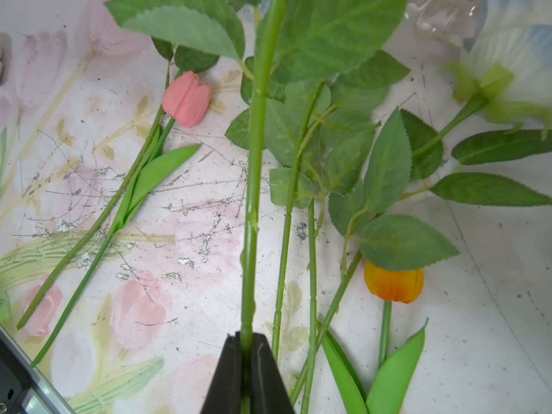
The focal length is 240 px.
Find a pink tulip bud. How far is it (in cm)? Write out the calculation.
Pixel: (187, 96)
Opposite edges: (173, 116), (200, 84)
Size in pixels = sqrt((200 - 173)^2 + (116 - 84)^2) = 42 px
Actual size ≈ 3.6 cm
Depth = focal length * actual size / size in pixels = 240 * 3.6 / 42 = 20.6 cm
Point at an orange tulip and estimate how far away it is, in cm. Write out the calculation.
Pixel: (393, 286)
Opposite edges: (390, 300), (394, 271)
Size in pixels = sqrt((394 - 390)^2 + (300 - 271)^2) = 29 px
Actual size ≈ 1.8 cm
Depth = focal length * actual size / size in pixels = 240 * 1.8 / 29 = 14.9 cm
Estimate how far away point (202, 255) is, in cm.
22.6
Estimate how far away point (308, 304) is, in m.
0.197
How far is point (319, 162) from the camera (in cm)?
18.7
